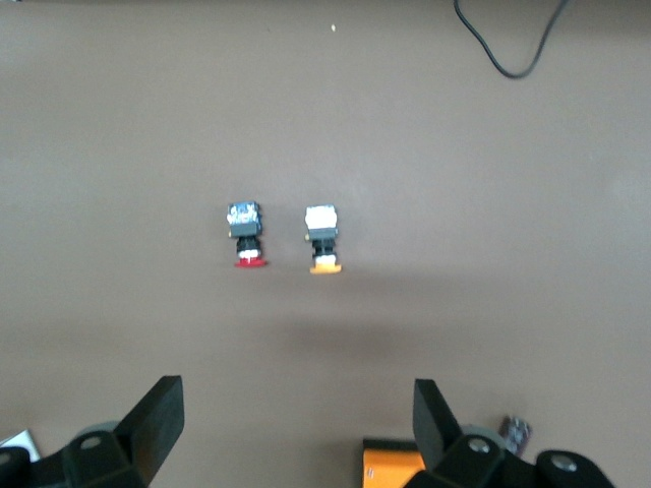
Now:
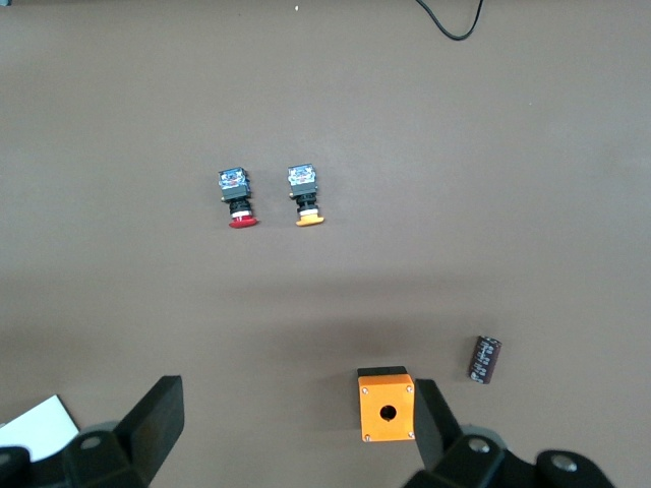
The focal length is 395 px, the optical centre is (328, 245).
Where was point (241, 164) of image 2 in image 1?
[254, 196]
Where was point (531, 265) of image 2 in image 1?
[574, 342]
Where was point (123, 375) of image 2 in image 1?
[103, 416]
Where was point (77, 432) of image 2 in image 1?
hidden
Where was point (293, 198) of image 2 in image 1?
[309, 241]
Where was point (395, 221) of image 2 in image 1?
[422, 276]
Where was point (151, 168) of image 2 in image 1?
[155, 192]
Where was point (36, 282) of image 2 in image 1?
[18, 304]
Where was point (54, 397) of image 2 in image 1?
[25, 431]
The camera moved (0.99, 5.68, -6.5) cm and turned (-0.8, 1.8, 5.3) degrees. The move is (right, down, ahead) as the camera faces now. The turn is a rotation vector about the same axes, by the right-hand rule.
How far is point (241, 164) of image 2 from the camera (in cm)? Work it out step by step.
Same point in image 1: (254, 196)
Lens distortion: small
Without the rotation = (254, 196) rotated by (0.8, -1.8, -5.3) degrees = (236, 198)
Shift in y = 198 - 164 = 34 px
Pixels from centre = 198 - 245 = -47 px
Depth = (focal length * move down - pixels from centre * move ahead) / shift = (395 * 5.68 - (-47) * (-6.5)) / 34 = (2243.6 - 305.5) / 34 = 1938.1 / 34 = 57.0 cm
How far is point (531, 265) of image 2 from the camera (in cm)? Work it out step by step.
Same point in image 1: (574, 342)
Lens distortion: small
Without the rotation = (574, 342) rotated by (0.8, -1.8, -5.3) degrees = (564, 312)
Shift in y = 312 - 265 = 47 px
Pixels from centre = 312 - 245 = 67 px
Depth = (focal length * move down - pixels from centre * move ahead) / shift = (395 * 5.68 - 67 * (-6.5)) / 47 = (2243.6 - (-435.5)) / 47 = 2679.1 / 47 = 57.0 cm
